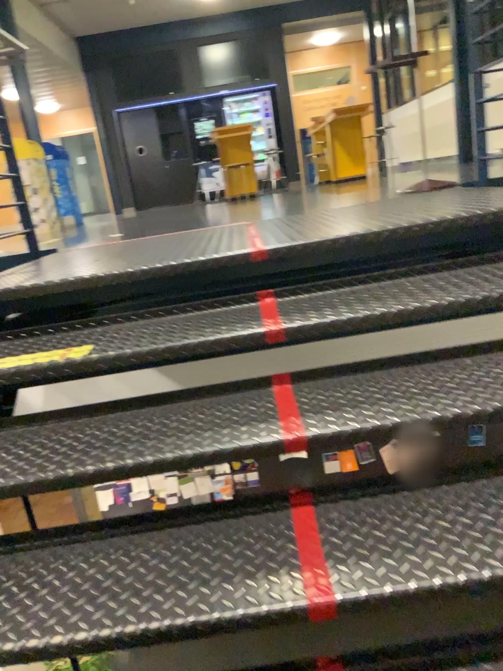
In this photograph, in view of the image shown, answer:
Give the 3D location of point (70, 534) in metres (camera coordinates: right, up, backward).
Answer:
(-0.41, -0.47, -1.27)

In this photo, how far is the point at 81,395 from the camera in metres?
2.39

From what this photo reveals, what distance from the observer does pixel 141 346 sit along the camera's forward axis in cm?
150

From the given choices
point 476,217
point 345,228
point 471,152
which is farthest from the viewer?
point 471,152

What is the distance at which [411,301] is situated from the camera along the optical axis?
1.51 meters

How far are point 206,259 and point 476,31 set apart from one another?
6.41ft

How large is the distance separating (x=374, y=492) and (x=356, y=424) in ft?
0.54

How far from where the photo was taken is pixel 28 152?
2795 millimetres

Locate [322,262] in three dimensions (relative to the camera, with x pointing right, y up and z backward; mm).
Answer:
(235, 216, -1833)

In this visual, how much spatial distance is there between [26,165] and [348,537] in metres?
2.45

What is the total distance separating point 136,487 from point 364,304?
766 mm

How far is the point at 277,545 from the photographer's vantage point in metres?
1.13

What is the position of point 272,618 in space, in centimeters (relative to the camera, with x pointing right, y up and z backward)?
(4, -51, -98)

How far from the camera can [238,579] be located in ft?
3.44

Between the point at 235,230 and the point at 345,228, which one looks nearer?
the point at 345,228

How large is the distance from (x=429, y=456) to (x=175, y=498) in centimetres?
57

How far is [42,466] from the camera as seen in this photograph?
1.28 m

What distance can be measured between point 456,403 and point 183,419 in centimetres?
65

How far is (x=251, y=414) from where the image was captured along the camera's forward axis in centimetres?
136

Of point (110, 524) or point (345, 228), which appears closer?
point (110, 524)

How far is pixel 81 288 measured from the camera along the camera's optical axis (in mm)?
1772

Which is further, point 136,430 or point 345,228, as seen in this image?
point 345,228

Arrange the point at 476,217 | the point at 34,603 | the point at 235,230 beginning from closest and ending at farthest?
the point at 34,603 → the point at 476,217 → the point at 235,230
